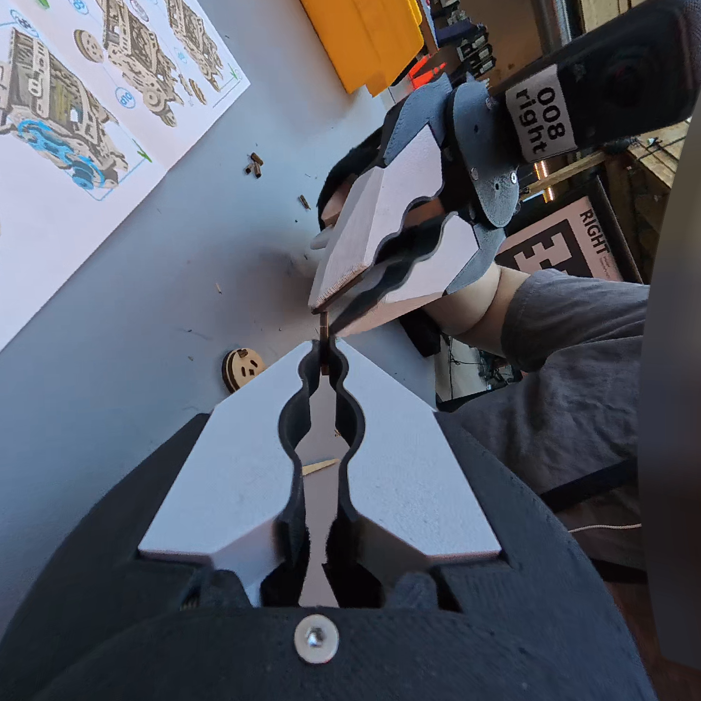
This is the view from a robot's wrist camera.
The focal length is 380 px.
What distance is the open instruction booklet at <24, 145> from the camera at in cm? Answer in JSON. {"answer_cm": 12.1}
Can you tell me whether the surface at <53, 534> or the surface at <415, 346> is closer to the camera? Answer in JSON. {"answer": "surface at <53, 534>"}
Estimate depth: the surface at <29, 535>. (in cm) Answer in JSON. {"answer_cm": 9.1}
I want the one farther from the camera, the surface at <561, 14> or the surface at <438, 206>. Answer in JSON. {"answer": "surface at <561, 14>"}
